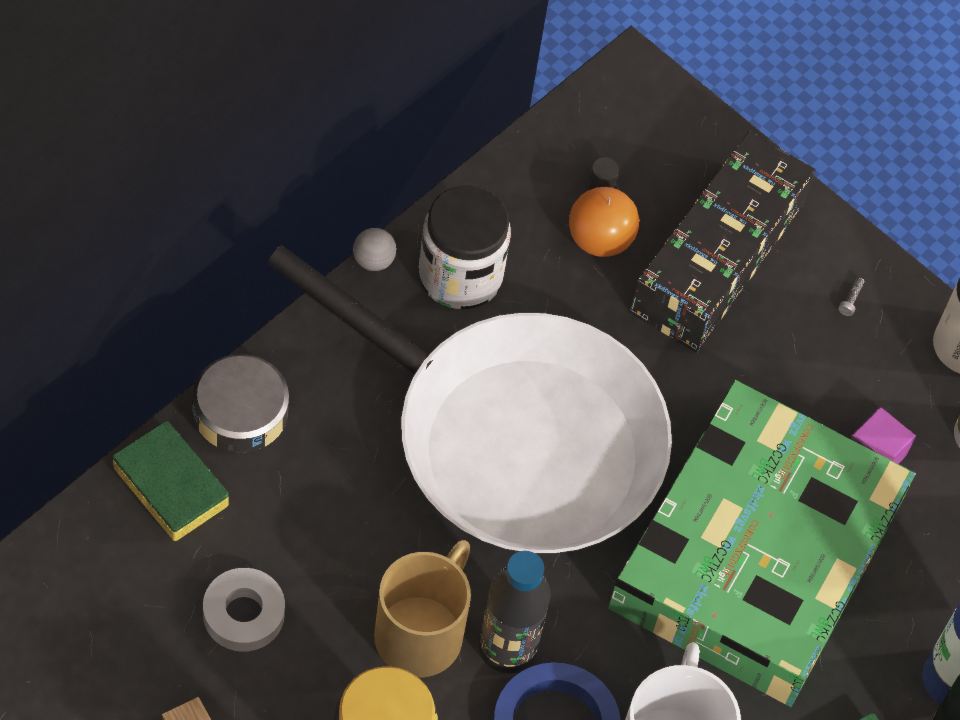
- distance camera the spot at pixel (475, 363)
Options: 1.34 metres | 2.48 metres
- 2.48 metres
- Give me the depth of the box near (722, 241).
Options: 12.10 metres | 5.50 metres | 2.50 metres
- 2.50 metres
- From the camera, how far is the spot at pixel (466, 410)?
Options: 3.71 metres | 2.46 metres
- 2.46 metres
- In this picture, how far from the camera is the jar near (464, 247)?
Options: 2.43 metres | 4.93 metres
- 2.43 metres
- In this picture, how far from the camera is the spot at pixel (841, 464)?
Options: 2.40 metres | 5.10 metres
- 2.40 metres
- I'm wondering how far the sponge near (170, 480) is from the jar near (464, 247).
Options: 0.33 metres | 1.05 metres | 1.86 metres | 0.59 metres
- 0.33 metres
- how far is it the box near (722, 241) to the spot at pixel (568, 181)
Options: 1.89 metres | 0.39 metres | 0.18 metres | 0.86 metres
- 0.18 metres
